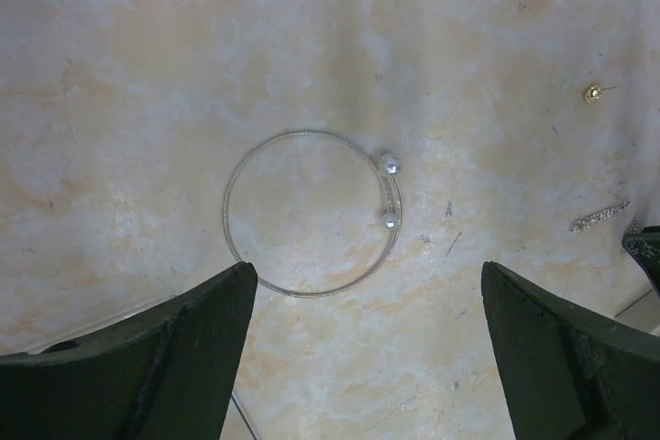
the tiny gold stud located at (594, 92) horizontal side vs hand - right
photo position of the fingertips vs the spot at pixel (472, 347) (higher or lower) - higher
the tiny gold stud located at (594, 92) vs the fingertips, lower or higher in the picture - higher
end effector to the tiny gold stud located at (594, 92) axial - 15.5 centimeters
